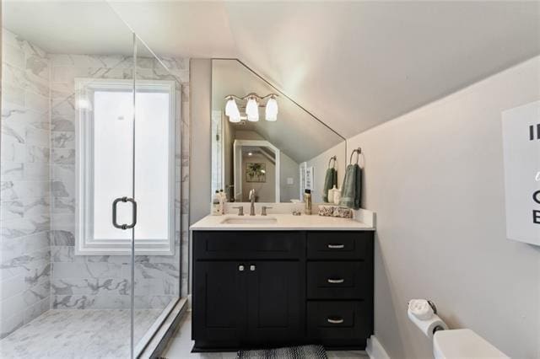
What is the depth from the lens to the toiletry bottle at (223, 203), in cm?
226.6
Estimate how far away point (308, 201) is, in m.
2.289
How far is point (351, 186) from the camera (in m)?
1.891
